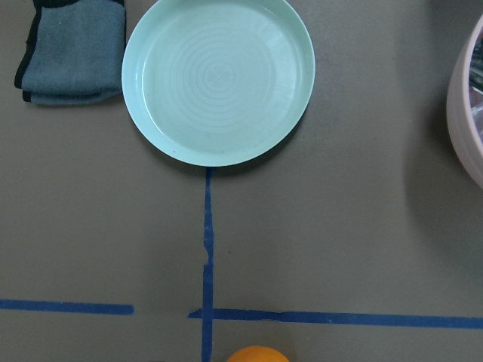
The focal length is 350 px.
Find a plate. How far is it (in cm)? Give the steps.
Pixel: (219, 72)
Opposite edges: (122, 83), (313, 83)
Span in the image = 313 − 122 = 191 px
Physical span ≈ 18.6 cm
Distance from the camera = focal length × physical span / span in the image = 350 × 18.6 / 191 = 34.1 cm
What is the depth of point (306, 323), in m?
0.321
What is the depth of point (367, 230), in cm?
32.4
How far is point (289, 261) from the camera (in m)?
0.328
